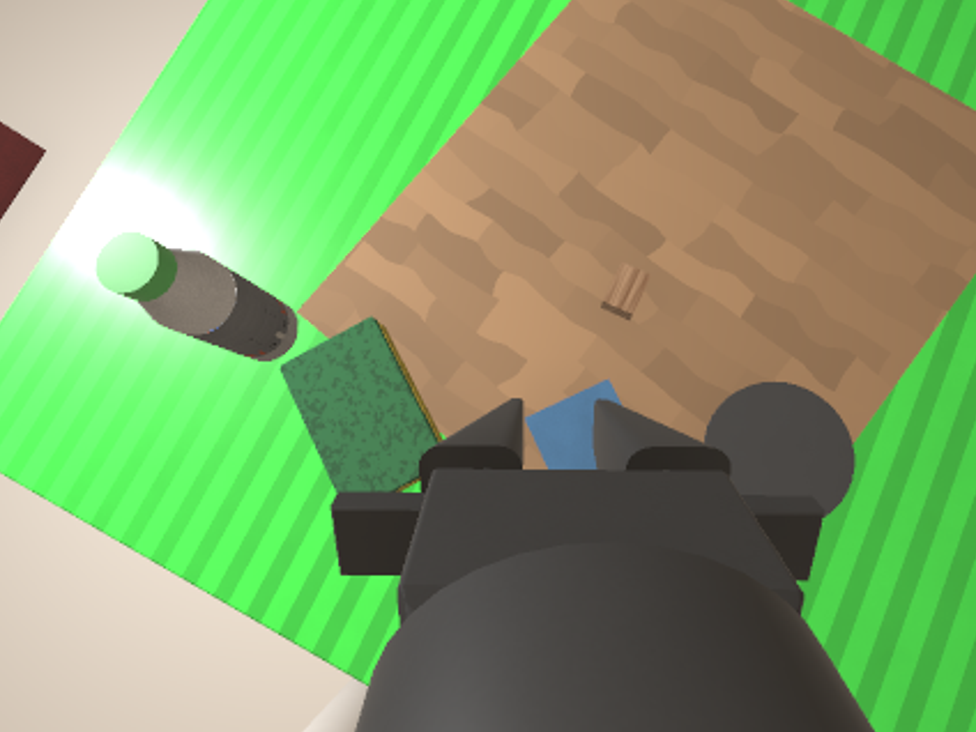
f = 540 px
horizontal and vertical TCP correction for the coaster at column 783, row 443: 15.1 centimetres to the right, 9.1 centimetres down
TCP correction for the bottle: 17.6 centimetres to the left, 0.8 centimetres up
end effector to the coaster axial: 15.7 centimetres
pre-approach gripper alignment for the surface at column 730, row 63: 13.7 centimetres to the right, 13.8 centimetres up
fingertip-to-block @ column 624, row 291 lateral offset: 5.4 centimetres to the right
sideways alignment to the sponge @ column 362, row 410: 10.9 centimetres to the left
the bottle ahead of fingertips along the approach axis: 12.2 centimetres
